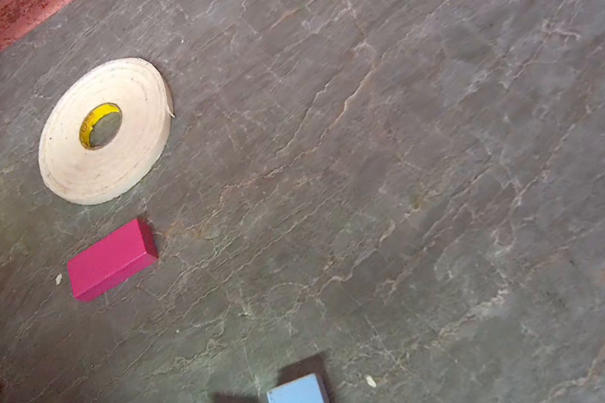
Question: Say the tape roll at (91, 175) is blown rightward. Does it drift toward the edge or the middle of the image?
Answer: the middle

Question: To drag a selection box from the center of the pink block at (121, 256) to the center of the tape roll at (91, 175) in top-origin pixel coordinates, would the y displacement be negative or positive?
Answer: negative

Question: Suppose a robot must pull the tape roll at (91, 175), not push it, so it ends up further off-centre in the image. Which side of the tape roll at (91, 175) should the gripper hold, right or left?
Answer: left

